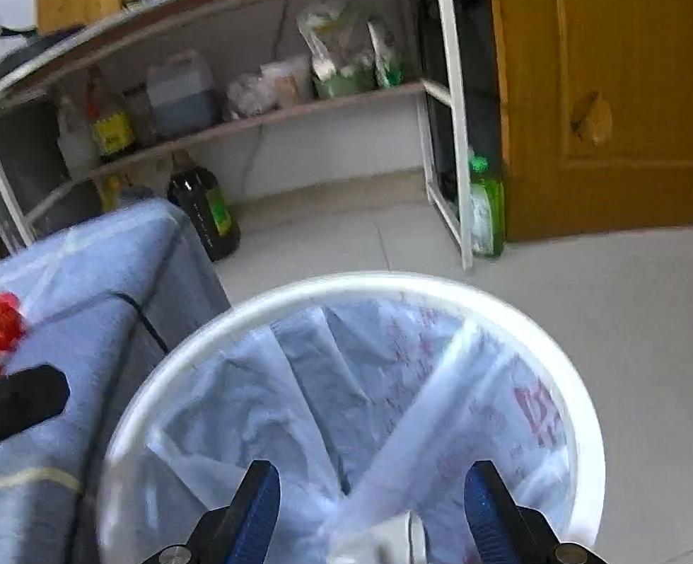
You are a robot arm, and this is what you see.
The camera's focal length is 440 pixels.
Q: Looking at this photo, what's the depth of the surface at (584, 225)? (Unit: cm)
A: ~99.0 centimetres
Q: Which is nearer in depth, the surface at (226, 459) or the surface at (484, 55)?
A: The surface at (226, 459)
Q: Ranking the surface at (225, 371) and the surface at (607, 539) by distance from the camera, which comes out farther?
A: The surface at (607, 539)
